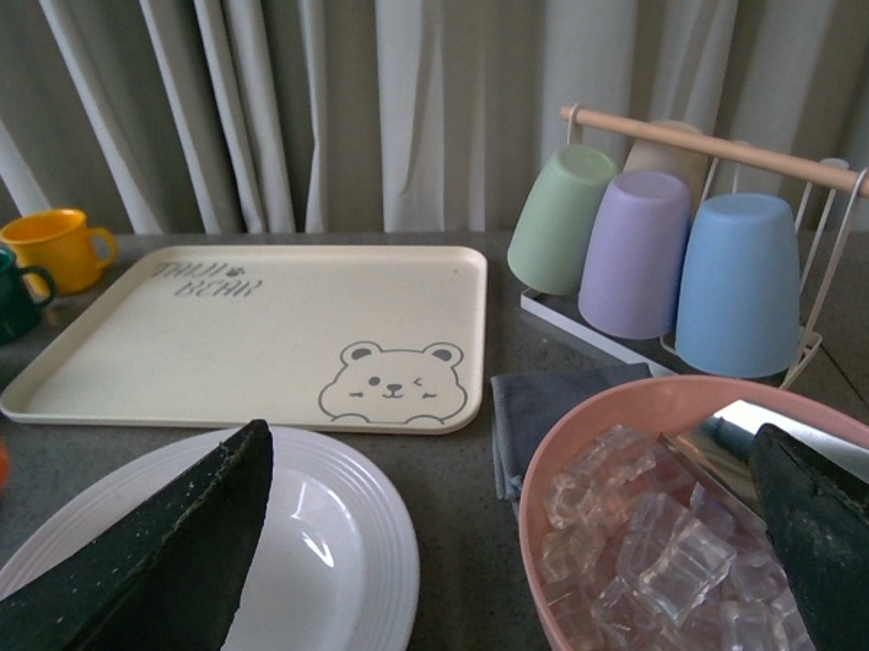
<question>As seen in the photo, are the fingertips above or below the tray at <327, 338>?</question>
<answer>below</answer>
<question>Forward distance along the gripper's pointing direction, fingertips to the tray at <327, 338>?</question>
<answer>35.8 cm</answer>
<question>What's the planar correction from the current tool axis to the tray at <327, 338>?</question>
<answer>13.2 cm left / 21.1 cm down</answer>
